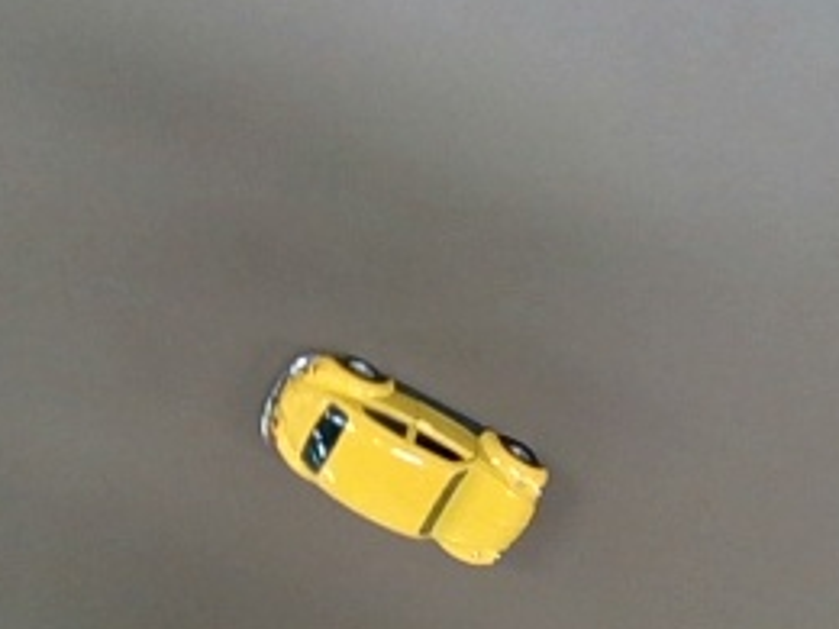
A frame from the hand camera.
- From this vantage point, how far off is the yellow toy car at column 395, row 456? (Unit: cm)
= 44.9
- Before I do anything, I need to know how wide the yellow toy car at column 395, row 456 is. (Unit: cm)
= 5.0
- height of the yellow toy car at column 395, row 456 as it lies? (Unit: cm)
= 3.8
